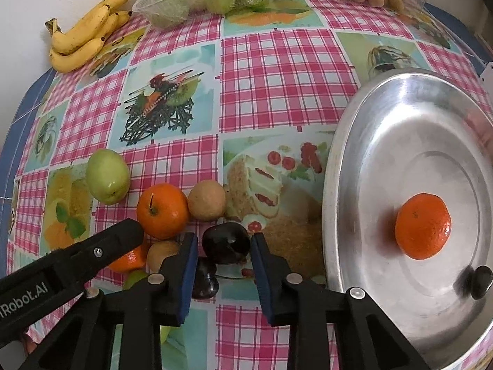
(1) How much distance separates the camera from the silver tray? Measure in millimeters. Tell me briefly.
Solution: Roughly 117 mm from the viewpoint.
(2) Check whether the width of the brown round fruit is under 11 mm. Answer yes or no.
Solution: No.
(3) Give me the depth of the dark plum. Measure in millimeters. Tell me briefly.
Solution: Around 117 mm.
